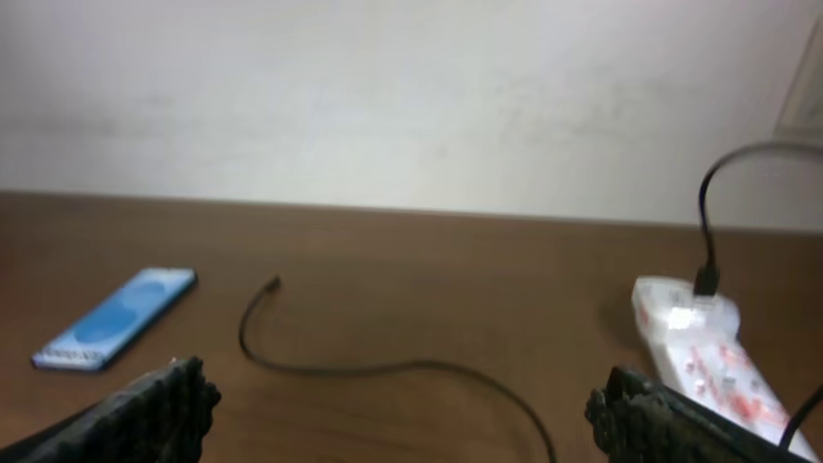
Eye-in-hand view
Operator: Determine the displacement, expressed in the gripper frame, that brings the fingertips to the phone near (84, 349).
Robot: Left by 312 mm / down by 197 mm / forward by 239 mm.
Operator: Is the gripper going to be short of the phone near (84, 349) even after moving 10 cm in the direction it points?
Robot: Yes.
